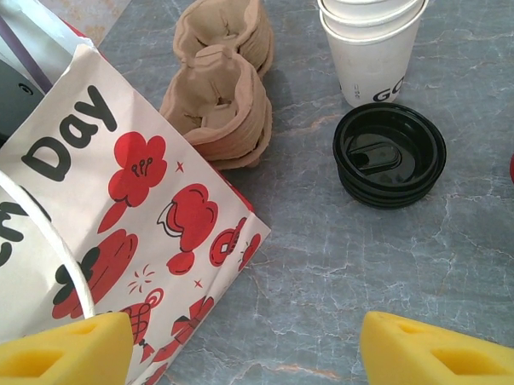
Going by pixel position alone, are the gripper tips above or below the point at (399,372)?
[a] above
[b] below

a

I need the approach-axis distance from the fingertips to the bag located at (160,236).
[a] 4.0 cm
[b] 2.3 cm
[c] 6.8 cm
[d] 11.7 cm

d

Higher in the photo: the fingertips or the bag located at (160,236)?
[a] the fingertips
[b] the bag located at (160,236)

b

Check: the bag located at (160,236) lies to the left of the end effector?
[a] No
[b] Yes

b

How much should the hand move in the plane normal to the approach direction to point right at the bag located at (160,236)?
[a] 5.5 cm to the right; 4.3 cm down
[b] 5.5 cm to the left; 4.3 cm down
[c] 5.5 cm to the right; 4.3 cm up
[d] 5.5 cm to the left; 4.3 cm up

b

